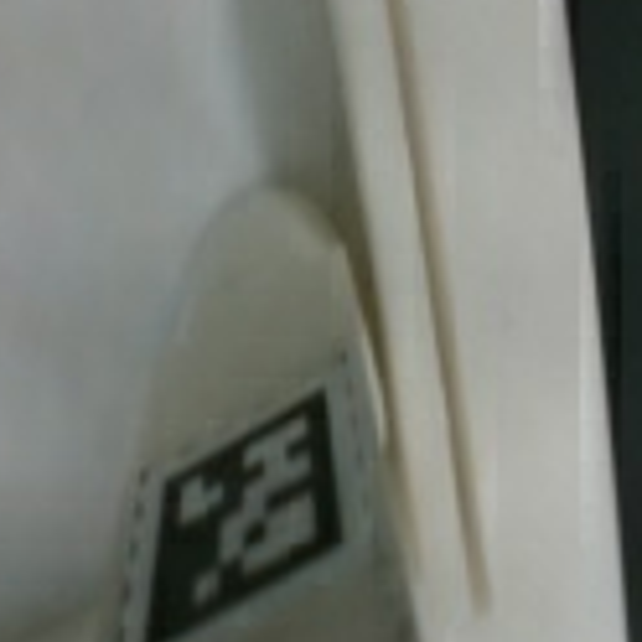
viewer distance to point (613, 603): 137 mm
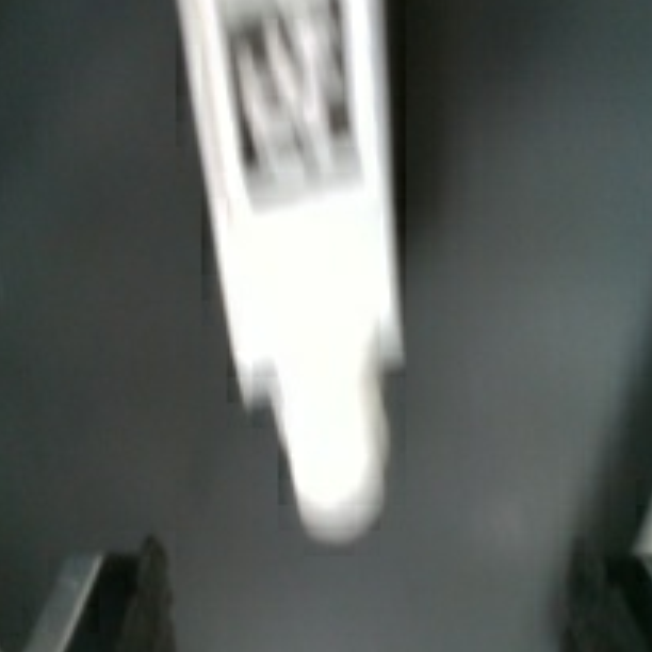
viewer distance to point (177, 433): 132 mm
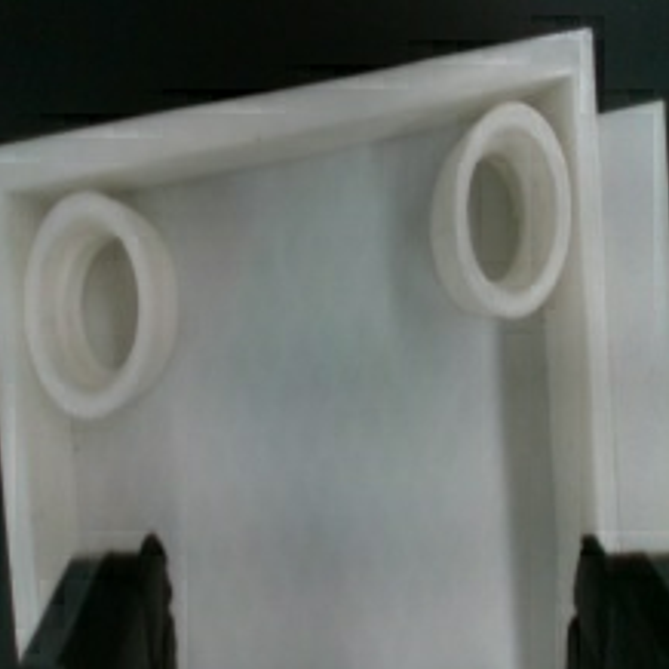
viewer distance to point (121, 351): 153 mm
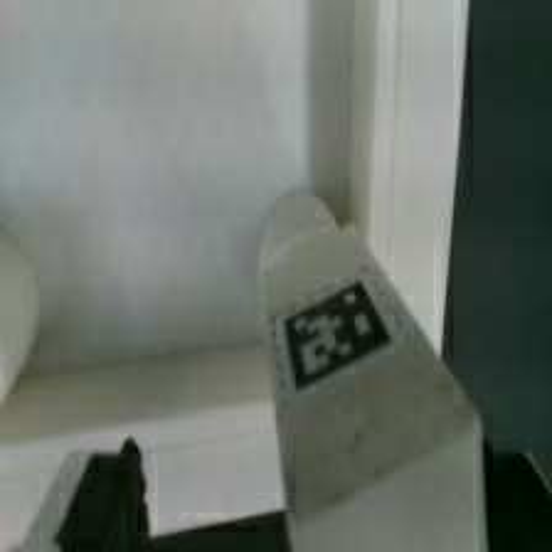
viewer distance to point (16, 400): 147 mm
